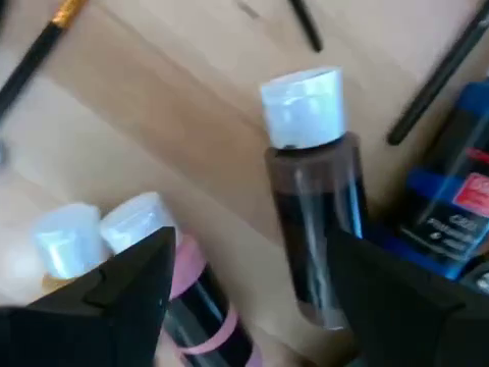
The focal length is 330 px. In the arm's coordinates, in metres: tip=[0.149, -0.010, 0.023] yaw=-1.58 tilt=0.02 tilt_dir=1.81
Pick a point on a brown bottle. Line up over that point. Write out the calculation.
Brown bottle: pixel (313, 204)
Spot straight below the gripper: (247, 195)
Gap right in the picture ≈ 0.022 m
Gap up in the picture ≈ 0.008 m, after correcting for the viewing angle (in raw pixels, the point is below the landing spot)
Picture right, in the arm's axes = (cos(yaw), sin(yaw)) = (cos(-1.58), sin(-1.58)) = (-0.009, -1.000)
Picture up, in the arm's axes = (-sin(yaw), cos(yaw)) = (1.000, -0.009)
Move = gap right × picture right + gap up × picture up = 0.022 × (-0.009, -1.000) + 0.008 × (1.000, -0.009) = (0.008, -0.022) m
Target = tip + move = (0.149, -0.010) + (0.008, -0.022) = (0.157, -0.032) m
Distance to move = √(0.008² + (-0.022)²) = 0.023 m
Lined up before the move (within 0.02 m)? 0.023 ≥ 0.02, so no
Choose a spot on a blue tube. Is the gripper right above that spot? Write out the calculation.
Blue tube: pixel (466, 174)
Spot straight below the gripper: (247, 195)
Gap right in the picture ≈ 0.075 m
Gap up in the picture ≈ 0.019 m
Picture right, in the arm's axes = (cos(yaw), sin(yaw)) = (cos(-1.58), sin(-1.58)) = (-0.009, -1.000)
Picture up, in the arm's axes = (-sin(yaw), cos(yaw)) = (1.000, -0.009)
Move = gap right × picture right + gap up × picture up = 0.075 × (-0.009, -1.000) + 0.019 × (1.000, -0.009) = (0.018, -0.075) m
Target = tip + move = (0.149, -0.010) + (0.018, -0.075) = (0.167, -0.085) m
Distance to move = √(0.018² + (-0.075)²) = 0.077 m
Lined up (within 0.02 m)? 0.077 ≥ 0.02, so no
